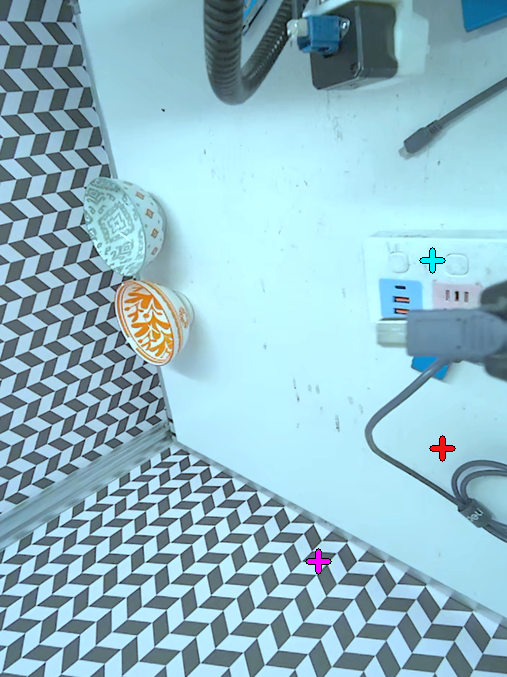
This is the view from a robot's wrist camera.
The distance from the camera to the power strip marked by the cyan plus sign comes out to 35.8 centimetres.
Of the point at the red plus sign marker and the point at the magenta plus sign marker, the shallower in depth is the point at the red plus sign marker.
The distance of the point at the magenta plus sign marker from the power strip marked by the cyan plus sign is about 38.9 centimetres.
